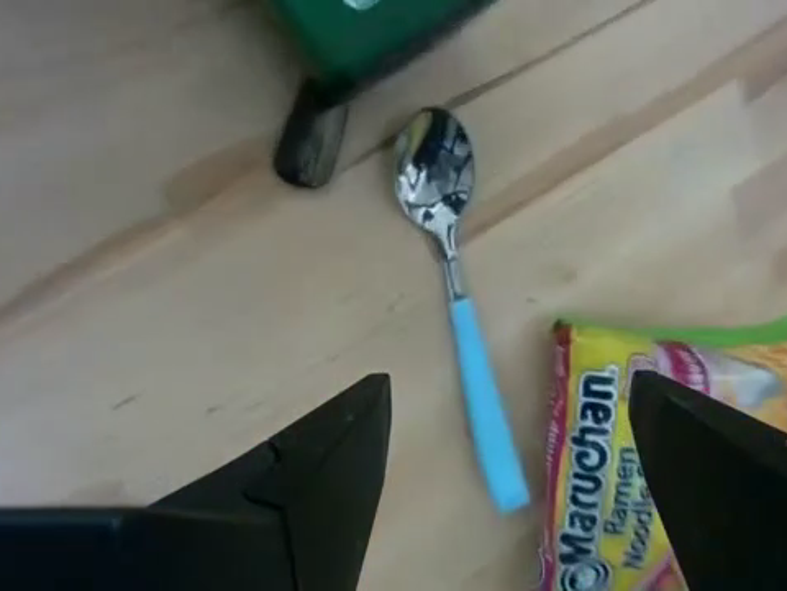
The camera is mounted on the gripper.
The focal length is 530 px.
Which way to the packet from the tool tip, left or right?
Right
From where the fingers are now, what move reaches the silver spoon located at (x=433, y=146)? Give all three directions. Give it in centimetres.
Left 2 cm, up 4 cm and forward 8 cm
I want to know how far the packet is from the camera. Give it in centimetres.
21 cm
